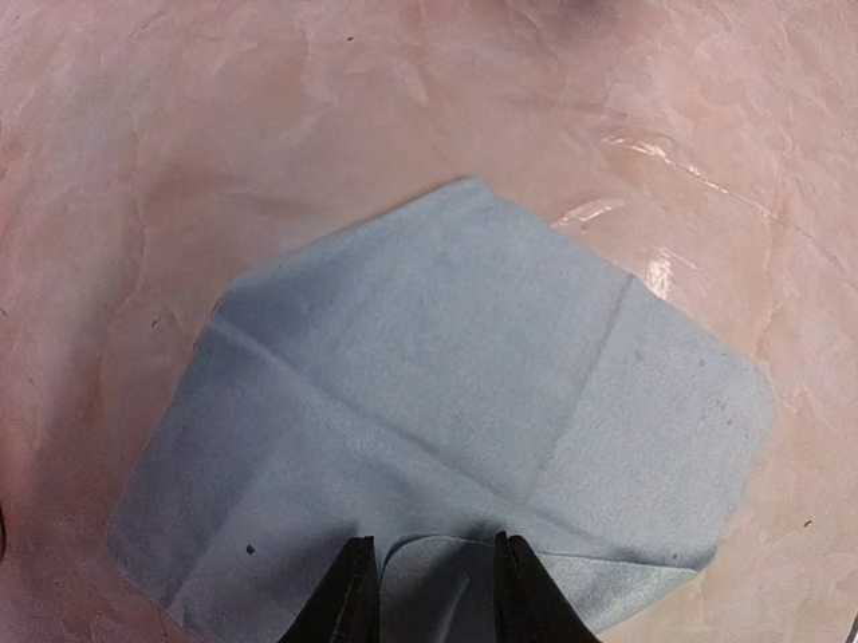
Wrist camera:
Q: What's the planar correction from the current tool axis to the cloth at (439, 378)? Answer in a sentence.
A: Move the gripper 0.1 cm right and 2.9 cm up.
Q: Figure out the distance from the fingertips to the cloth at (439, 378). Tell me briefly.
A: 4.0 cm, roughly.
